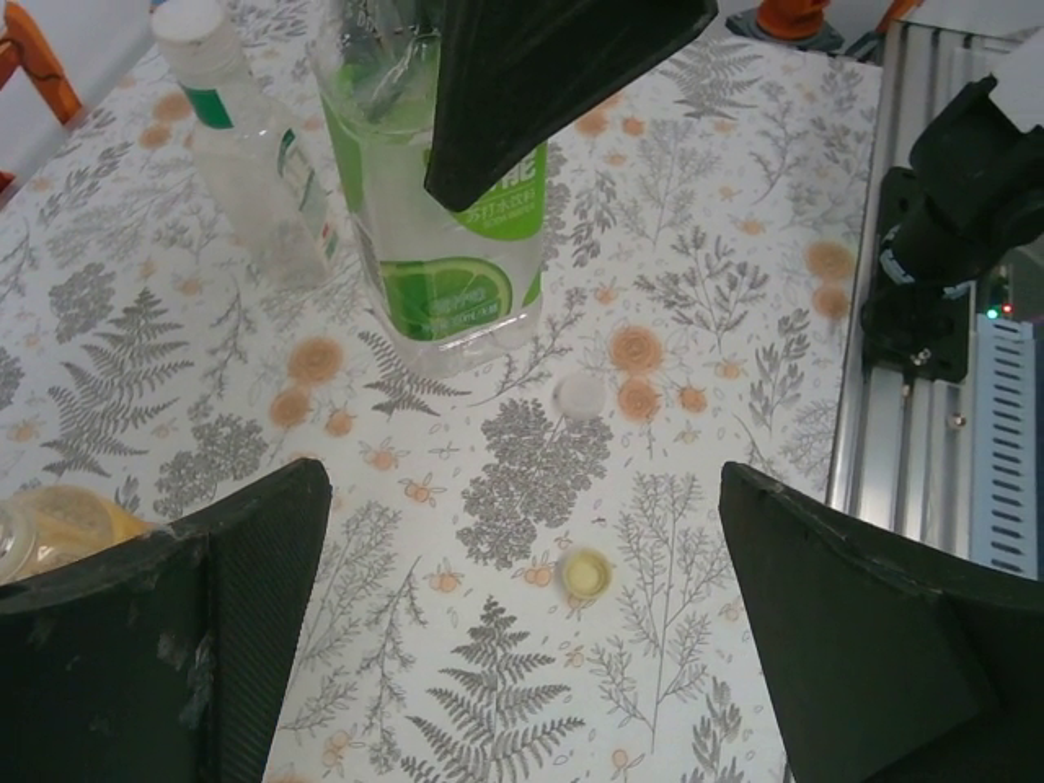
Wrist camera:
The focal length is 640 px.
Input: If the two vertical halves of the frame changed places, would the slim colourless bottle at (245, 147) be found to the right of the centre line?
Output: yes
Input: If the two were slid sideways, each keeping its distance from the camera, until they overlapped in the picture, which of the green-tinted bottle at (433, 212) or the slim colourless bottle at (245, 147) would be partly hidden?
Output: the slim colourless bottle
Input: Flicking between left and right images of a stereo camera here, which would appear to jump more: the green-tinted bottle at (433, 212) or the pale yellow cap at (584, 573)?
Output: the green-tinted bottle
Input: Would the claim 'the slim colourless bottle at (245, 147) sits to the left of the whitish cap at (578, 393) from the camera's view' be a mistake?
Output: no
